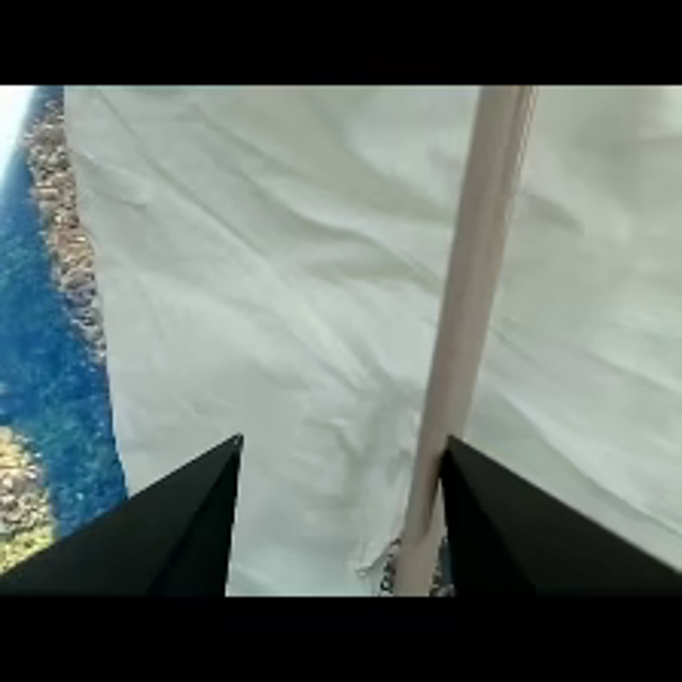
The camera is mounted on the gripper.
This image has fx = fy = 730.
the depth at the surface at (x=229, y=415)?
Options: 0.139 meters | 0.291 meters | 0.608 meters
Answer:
0.291 meters
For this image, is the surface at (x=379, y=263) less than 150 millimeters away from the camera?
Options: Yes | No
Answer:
No
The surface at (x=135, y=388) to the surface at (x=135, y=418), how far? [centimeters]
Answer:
1.3 centimeters.
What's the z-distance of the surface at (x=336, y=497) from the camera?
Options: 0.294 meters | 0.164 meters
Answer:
0.294 meters
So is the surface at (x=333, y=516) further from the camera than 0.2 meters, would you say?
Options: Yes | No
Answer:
Yes
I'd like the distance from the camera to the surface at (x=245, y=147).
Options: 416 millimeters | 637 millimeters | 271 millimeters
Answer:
271 millimeters
